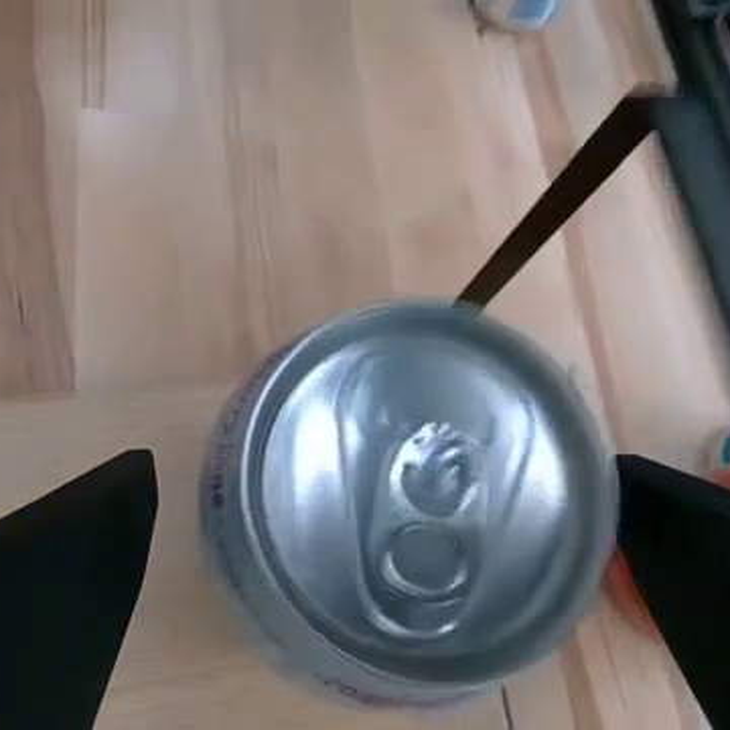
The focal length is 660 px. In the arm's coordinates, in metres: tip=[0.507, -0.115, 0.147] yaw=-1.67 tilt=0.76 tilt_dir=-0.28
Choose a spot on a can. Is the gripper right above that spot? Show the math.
Can: pixel (408, 497)
Spot straight below the gripper: (400, 476)
Error right in the image ~ -0.002 m
Error up in the image ~ -0.006 m
Image right, in the arm's axes = (cos(yaw), sin(yaw)) = (cos(-1.67), sin(-1.67)) = (-0.099, -0.995)
Image up, in the arm's axes = (-sin(yaw), cos(yaw)) = (0.995, -0.099)
Move = error right * image right + error up * image up = -0.002 * (-0.099, -0.995) + (-0.006) * (0.995, -0.099) = (-0.006, 0.003) m
Goal = tip + move = (0.507, -0.115) + (-0.006, 0.003) = (0.501, -0.112) m
Distance to move = sqrt((-0.006)**2 + 0.003**2) = 0.007 m
Lined up (within 0.02 m)? 0.007 < 0.02, so yes
